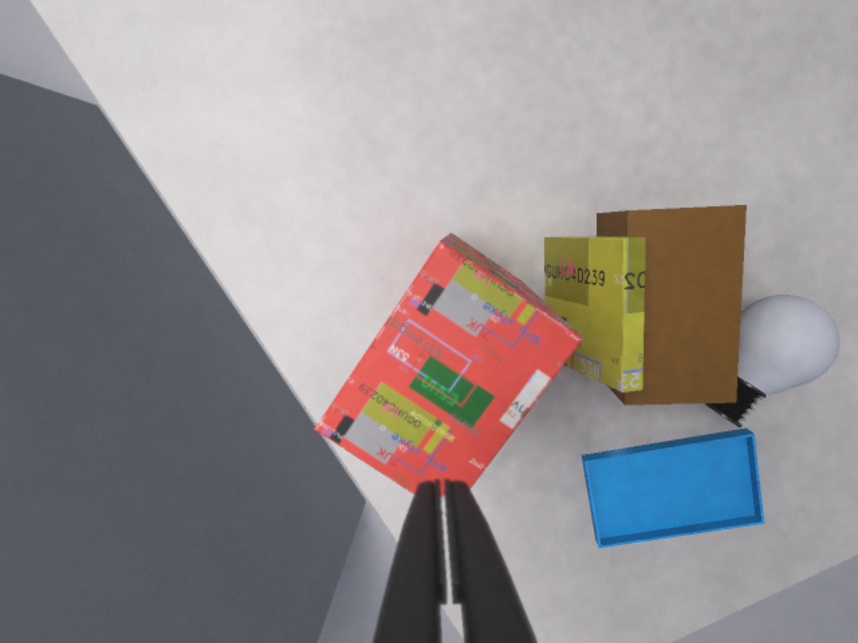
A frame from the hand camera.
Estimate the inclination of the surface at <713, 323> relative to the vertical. Approximately 90 deg.
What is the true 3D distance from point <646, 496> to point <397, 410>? Approximately 28.1 centimeters.
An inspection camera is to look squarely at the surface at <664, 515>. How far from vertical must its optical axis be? Approximately 0 deg.
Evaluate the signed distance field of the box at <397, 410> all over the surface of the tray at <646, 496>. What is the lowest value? Approximately 10.9 centimeters.
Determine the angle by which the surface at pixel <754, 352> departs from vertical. Approximately 32 deg.
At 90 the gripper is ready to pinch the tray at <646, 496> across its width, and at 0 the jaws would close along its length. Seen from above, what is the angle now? Approximately 11 deg.
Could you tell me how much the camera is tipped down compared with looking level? Approximately 79 deg.
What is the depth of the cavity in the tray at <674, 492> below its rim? Approximately 0.9 centimeters.
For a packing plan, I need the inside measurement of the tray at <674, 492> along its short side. Approximately 6.4 centimeters.
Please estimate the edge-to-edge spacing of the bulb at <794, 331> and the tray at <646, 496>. Approximately 2.1 centimeters.
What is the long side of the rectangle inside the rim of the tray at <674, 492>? Approximately 11.2 centimeters.
